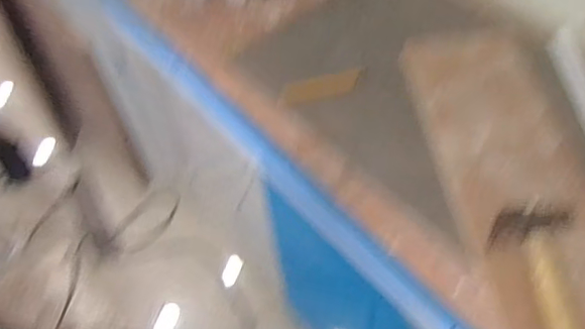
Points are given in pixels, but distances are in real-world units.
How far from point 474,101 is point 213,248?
104.7cm

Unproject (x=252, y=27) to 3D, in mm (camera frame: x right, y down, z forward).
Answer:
(-78, -267, 1099)

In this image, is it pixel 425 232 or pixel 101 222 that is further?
pixel 101 222

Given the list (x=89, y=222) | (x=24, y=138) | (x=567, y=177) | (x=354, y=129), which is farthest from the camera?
(x=24, y=138)

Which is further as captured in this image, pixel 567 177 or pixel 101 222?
pixel 101 222

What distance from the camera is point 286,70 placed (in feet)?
3.377

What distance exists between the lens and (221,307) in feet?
5.452

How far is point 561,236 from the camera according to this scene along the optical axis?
78.6 cm

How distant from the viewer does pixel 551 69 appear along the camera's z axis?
0.992 metres

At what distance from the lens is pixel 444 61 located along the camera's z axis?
1.010 meters

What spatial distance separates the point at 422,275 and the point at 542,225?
0.591 ft

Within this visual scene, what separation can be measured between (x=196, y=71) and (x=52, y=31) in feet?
2.144

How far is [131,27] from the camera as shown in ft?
4.845

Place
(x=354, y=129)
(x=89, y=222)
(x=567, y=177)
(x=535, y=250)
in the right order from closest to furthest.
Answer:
(x=535, y=250), (x=567, y=177), (x=354, y=129), (x=89, y=222)

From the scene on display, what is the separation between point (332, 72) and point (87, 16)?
71.2 centimetres

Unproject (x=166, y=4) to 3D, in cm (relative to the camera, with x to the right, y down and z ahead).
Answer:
(-27.5, -35.0, 123.3)

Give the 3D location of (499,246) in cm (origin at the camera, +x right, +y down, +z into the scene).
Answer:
(28.7, 11.4, 78.1)

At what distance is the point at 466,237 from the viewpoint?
0.823 meters

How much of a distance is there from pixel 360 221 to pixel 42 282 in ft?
4.009

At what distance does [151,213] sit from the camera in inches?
72.39

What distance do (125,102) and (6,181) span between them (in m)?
0.606

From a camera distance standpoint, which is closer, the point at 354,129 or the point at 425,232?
the point at 425,232

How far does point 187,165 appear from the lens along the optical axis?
1861 mm
